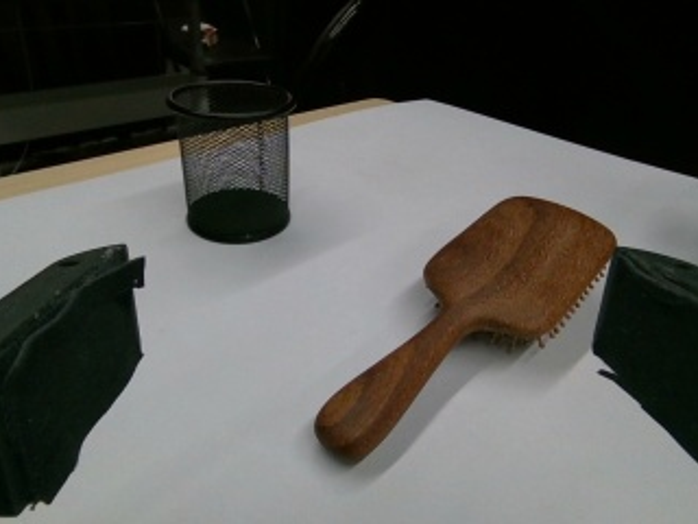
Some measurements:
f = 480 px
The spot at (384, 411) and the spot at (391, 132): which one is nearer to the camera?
The spot at (384, 411)
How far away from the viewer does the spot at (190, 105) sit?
Around 33.3 cm
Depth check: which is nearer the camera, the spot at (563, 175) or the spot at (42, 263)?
The spot at (42, 263)
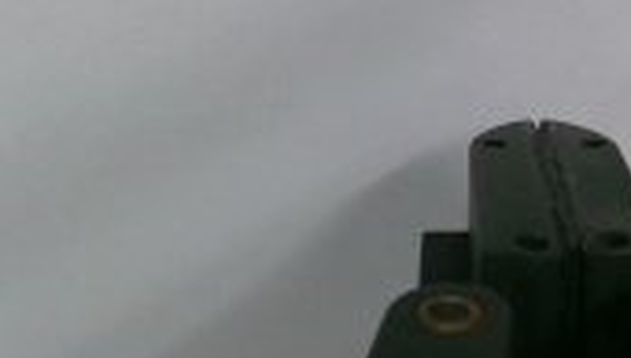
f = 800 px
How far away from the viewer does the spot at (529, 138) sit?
Around 9.7 cm
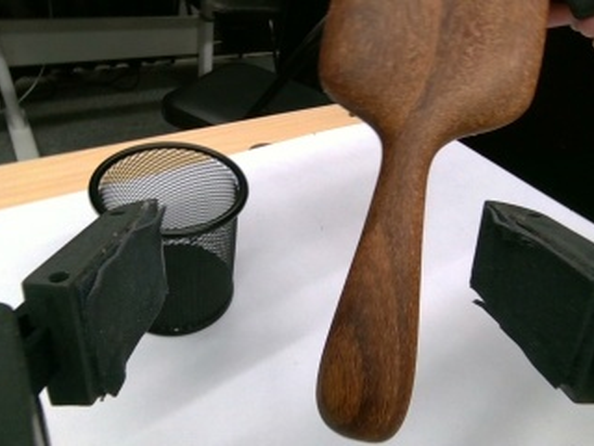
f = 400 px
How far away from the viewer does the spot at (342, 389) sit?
Around 12.6 cm
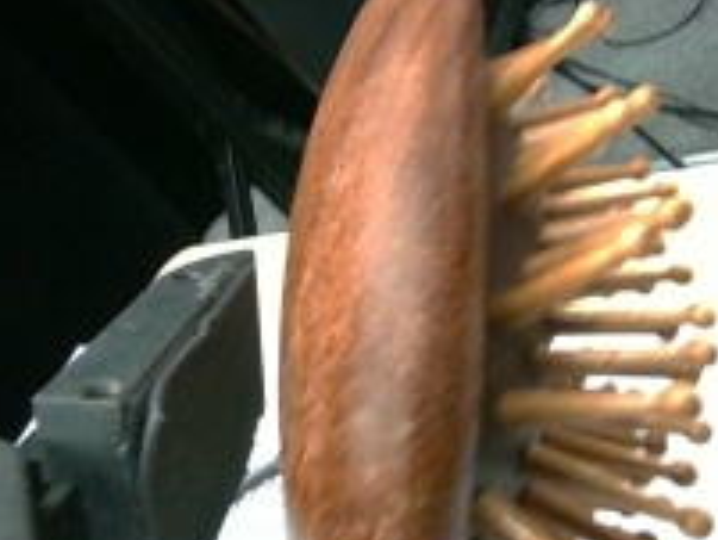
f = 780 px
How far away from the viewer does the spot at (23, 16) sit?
Around 132.0 cm
